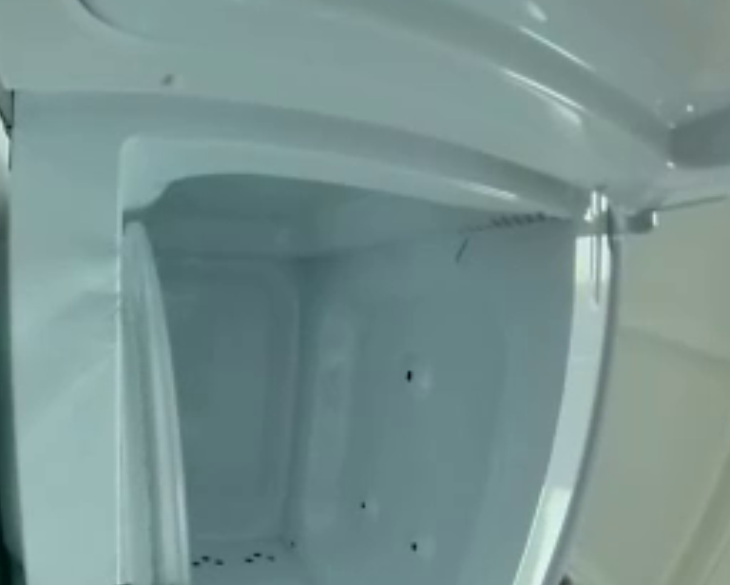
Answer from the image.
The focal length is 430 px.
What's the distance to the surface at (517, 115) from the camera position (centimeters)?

The camera is 12.0 cm from the surface at (517, 115).

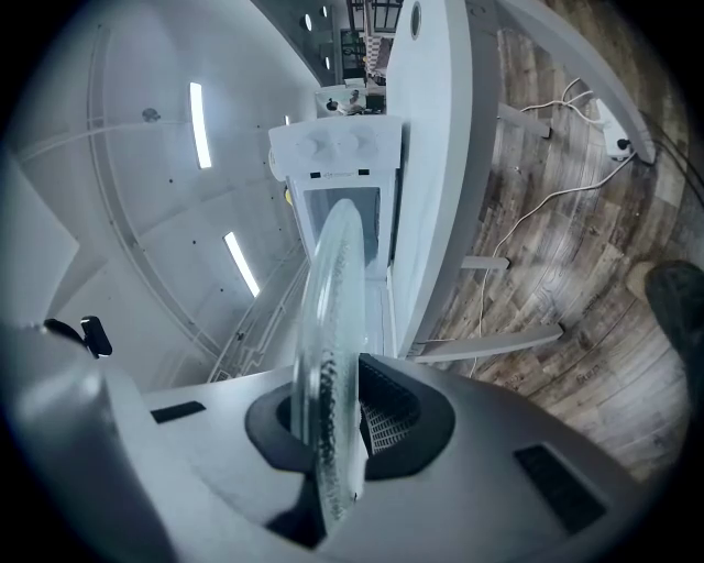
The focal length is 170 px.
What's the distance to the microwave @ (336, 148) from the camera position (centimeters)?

The camera is 24.7 cm from the microwave @ (336, 148).

